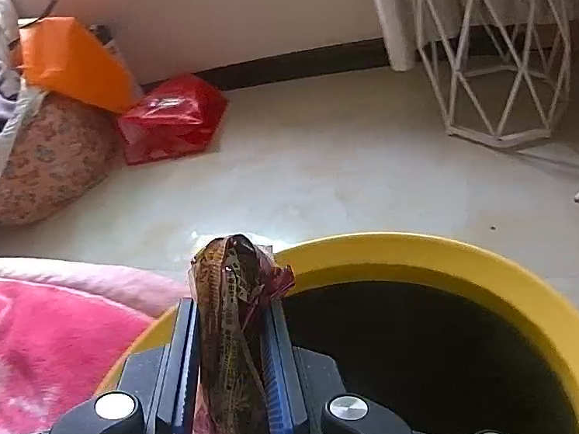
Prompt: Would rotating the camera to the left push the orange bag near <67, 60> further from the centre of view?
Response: No.

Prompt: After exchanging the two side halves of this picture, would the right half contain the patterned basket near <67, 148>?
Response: Yes.

